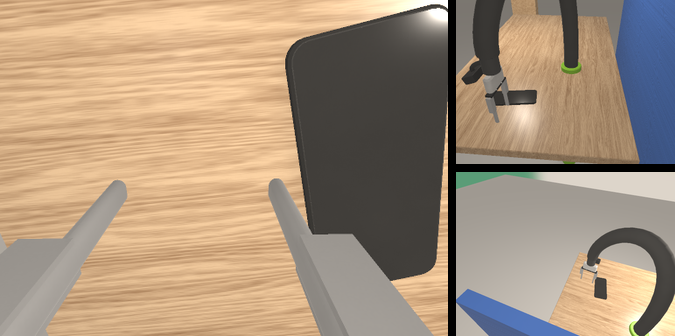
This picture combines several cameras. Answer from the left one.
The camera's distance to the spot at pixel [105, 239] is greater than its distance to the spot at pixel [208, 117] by 0.025 m.
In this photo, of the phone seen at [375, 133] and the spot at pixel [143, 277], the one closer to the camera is the phone seen at [375, 133].
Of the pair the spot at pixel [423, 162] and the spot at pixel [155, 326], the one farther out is the spot at pixel [155, 326].
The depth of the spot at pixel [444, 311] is 0.202 m.
